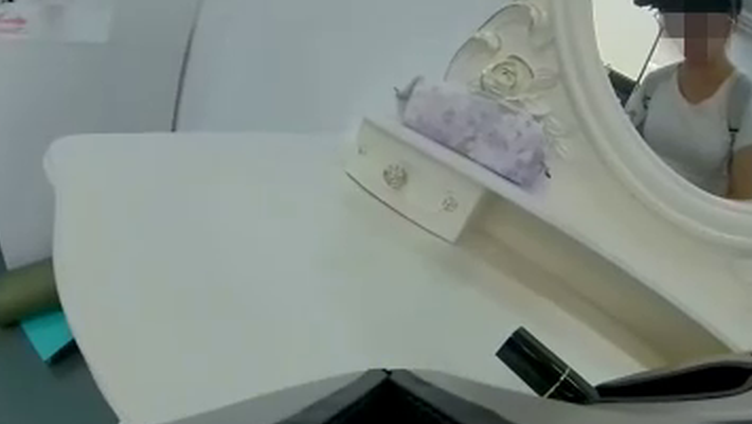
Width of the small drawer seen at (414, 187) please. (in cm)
6.5 cm wide.

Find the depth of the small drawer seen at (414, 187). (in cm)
It's 34.2 cm away.

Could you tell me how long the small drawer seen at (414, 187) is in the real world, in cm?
Around 15.1 cm long.

